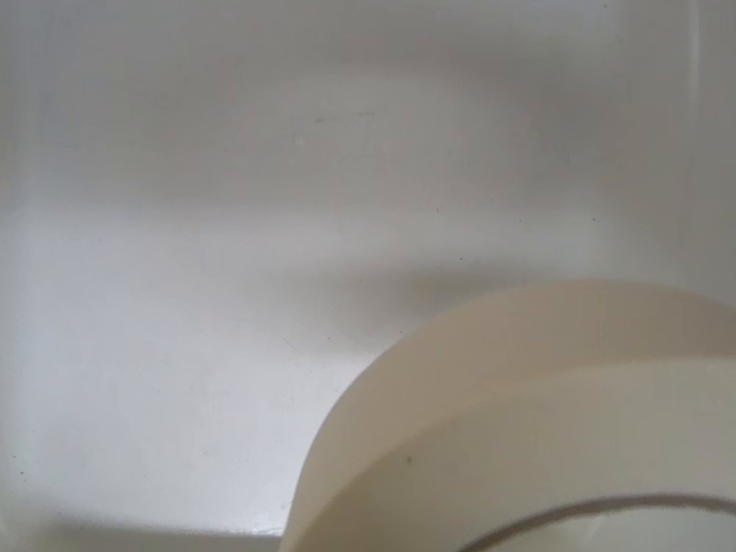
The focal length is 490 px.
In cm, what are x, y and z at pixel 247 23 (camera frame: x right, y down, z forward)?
(-5.7, -10.8, 23.9)

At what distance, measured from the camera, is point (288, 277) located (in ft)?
0.777

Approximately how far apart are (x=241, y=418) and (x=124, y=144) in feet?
0.439

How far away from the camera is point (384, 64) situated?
0.243 meters

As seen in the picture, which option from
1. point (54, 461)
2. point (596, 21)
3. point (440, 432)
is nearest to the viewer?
point (440, 432)

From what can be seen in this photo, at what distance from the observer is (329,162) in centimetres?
24.0

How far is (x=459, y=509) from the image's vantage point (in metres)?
0.064

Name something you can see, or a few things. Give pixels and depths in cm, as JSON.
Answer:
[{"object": "box", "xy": [169, 276], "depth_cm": 23.2}]

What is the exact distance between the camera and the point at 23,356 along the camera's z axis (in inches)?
8.72

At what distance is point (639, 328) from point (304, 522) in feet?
0.169

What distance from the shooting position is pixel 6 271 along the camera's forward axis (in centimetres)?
22.1

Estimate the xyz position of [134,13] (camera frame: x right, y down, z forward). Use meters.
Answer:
(-0.109, -0.112, 0.235)

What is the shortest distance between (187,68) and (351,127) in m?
0.081

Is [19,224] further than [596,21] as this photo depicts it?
No

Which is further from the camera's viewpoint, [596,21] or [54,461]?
[596,21]

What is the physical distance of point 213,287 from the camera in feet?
0.767

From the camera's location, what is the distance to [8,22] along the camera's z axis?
0.228 m

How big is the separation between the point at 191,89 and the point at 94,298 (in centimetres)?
10.3
